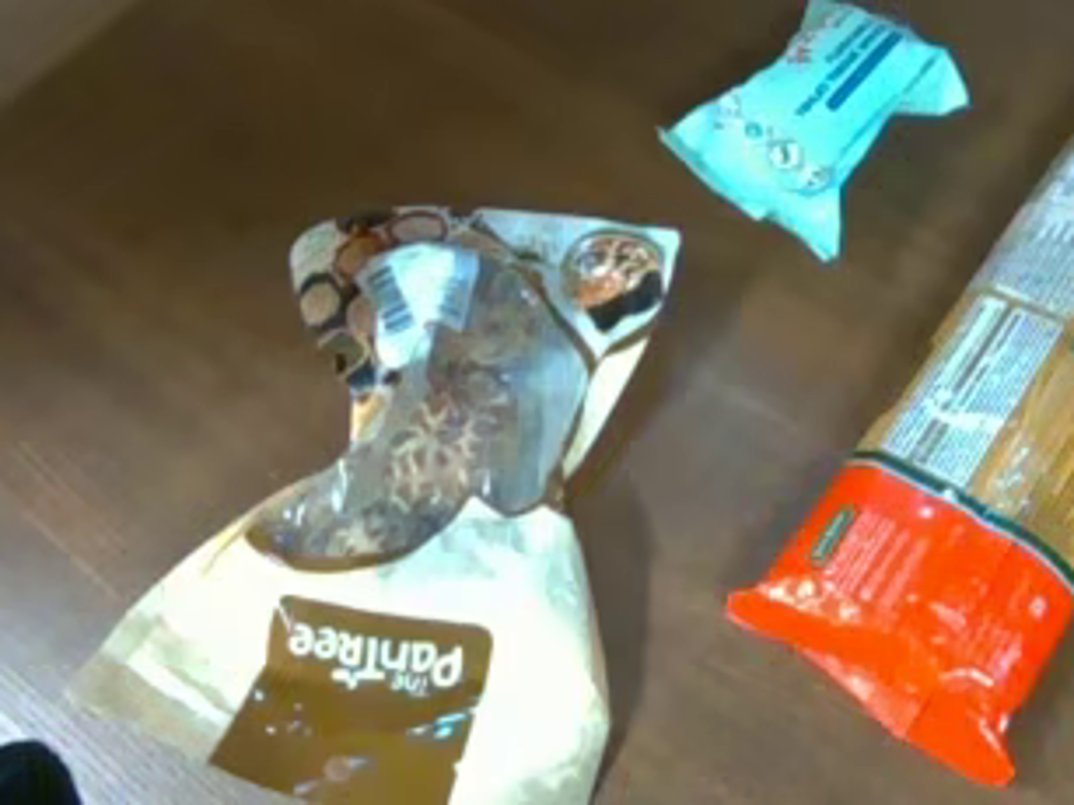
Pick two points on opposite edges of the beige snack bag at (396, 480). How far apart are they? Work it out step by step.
True size ≈ 19.9 cm
Opposite edges: (318, 803), (461, 215)
Size in pixels = √((461 − 318)² + (803 − 215)²) = 605 px
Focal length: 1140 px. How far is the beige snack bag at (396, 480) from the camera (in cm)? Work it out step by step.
Depth = focal length × true size ÷ size in pixels = 1140 × 19.9 ÷ 605 = 37.5 cm
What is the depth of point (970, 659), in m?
0.340
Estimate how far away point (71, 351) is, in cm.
43.8
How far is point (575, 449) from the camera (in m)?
0.399
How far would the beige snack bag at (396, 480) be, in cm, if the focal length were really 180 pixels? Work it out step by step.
Depth = focal length × true size ÷ size in pixels = 180 × 19.9 ÷ 605 = 5.9 cm
